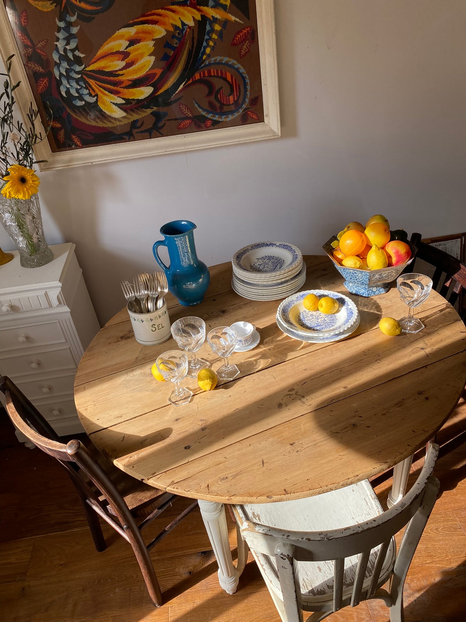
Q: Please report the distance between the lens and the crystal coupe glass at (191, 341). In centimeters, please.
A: 160.5
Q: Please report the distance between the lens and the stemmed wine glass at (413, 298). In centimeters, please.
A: 167.7
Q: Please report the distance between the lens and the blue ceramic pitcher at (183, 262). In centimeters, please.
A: 177.9
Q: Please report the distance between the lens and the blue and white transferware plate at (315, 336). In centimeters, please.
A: 166.4
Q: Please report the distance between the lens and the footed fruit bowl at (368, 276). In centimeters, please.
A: 174.6
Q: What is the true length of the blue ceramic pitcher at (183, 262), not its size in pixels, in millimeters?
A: 255
